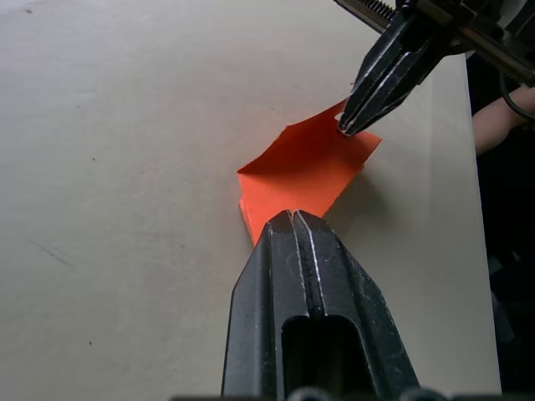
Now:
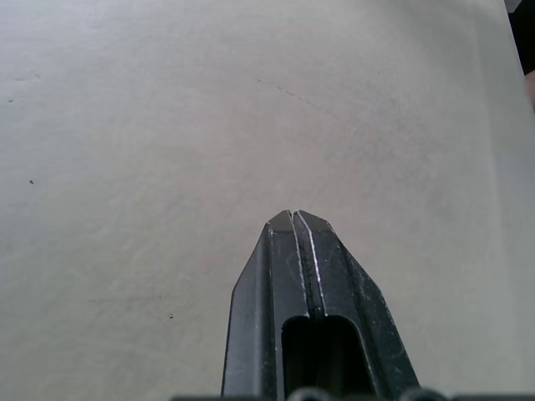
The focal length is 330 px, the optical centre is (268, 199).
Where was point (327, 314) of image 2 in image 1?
on the gripper
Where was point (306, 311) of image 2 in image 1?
on the gripper
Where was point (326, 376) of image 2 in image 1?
on the gripper
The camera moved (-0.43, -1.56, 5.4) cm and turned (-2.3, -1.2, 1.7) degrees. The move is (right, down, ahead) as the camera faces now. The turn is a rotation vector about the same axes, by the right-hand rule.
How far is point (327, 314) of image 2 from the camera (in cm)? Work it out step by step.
In image 1: it moves with the camera, so can't triangulate
Depth ~ 5.9 cm
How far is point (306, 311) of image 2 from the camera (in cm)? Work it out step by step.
In image 1: it moves with the camera, so can't triangulate
Depth ~ 5.9 cm
